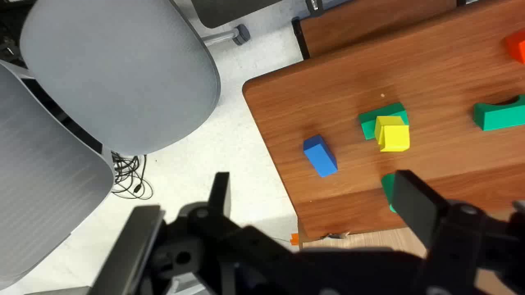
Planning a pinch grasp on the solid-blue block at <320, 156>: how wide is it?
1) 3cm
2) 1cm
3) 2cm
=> 1)
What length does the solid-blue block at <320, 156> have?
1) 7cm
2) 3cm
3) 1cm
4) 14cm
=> 1)
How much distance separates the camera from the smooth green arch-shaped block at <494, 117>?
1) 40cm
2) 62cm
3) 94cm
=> 1)
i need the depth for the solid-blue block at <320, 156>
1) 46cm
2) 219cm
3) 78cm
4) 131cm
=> 1)
